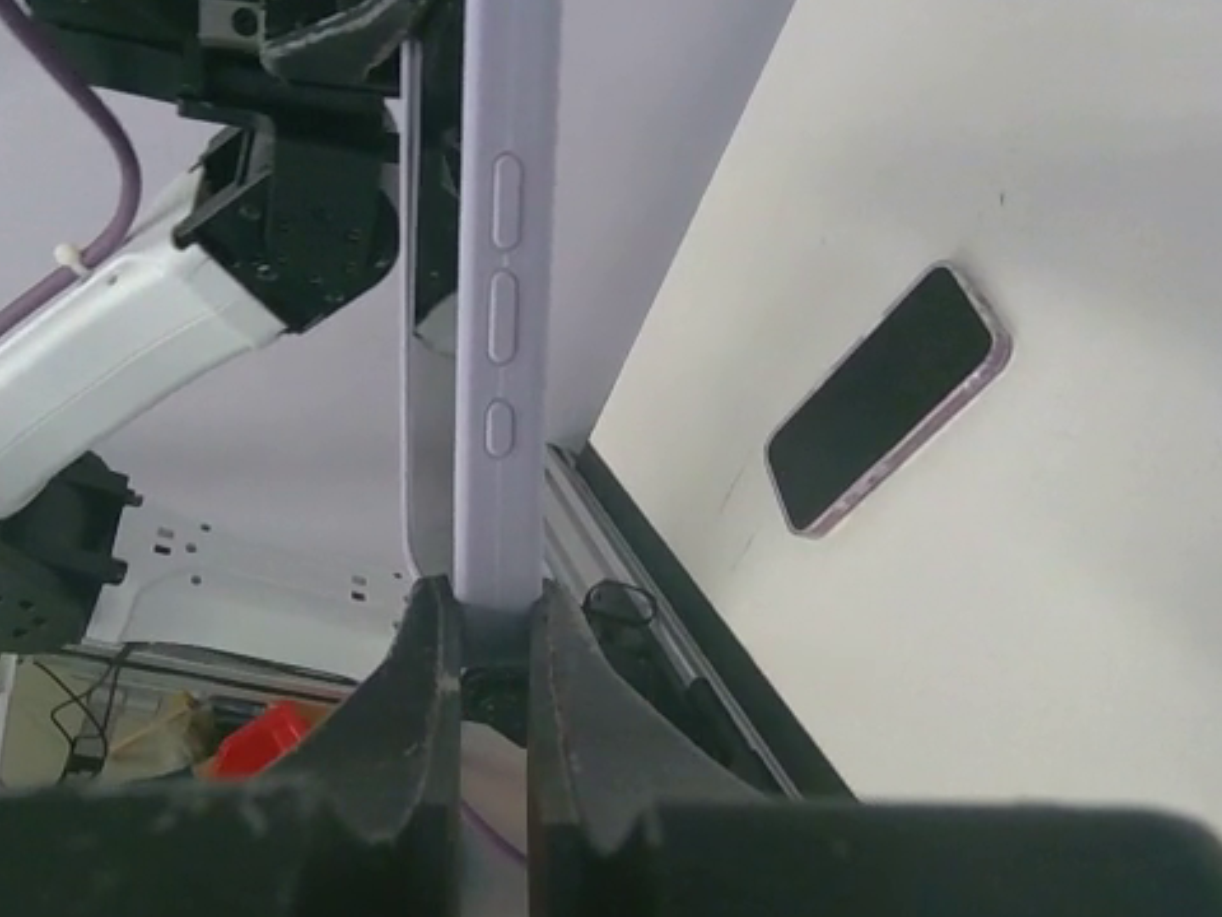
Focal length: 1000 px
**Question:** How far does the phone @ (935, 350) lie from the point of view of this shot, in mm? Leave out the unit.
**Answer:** 476

